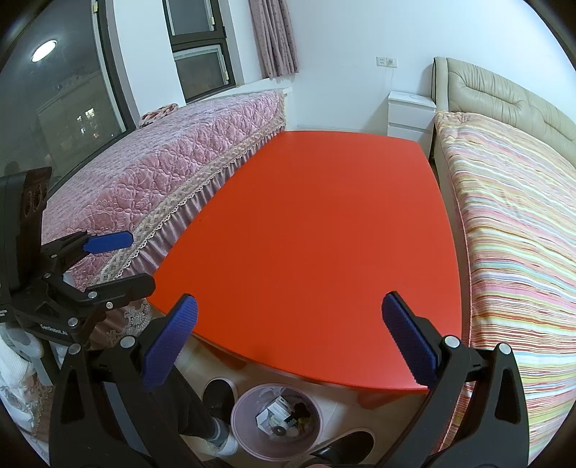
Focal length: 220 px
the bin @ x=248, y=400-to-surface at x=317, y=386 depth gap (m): 0.147
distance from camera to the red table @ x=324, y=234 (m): 0.382
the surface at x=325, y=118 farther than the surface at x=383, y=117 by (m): 0.264
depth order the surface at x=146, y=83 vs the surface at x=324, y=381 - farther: surface at x=146, y=83
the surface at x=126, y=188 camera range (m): 0.337
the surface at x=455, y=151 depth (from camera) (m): 0.695
